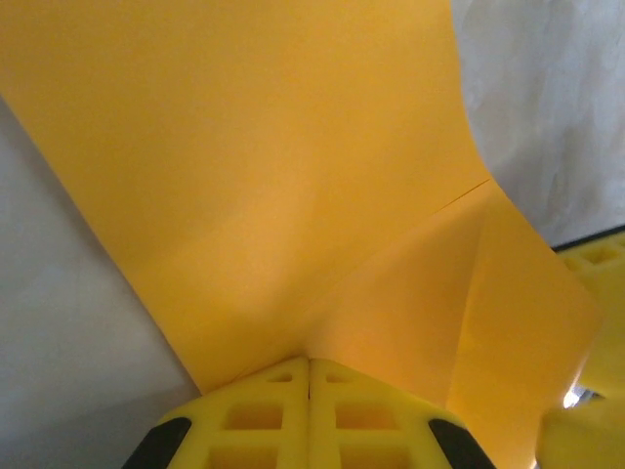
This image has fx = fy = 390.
### Give me the range from the camera to the point at (324, 116). Answer in inches.
3.2 inches

### Next: the point at (83, 264) or the point at (603, 316), which is closer to the camera?
the point at (83, 264)

### What is the direct line distance between the point at (29, 107) and the point at (276, 241) in inches?
1.8 inches

### Is the point at (29, 107) at a shallower depth than the point at (435, 90)?
yes

### How far apart are the point at (83, 264) and the point at (175, 329) in real space, point to point in inches?
0.8 inches

### Find the distance between the point at (175, 329) and the camera. Answer in inches.
2.8 inches

### Next, the distance between the point at (603, 316) and the point at (324, 116). Answer in inches.
3.9 inches

### distance from camera to the point at (276, 241) in inches?
3.2 inches

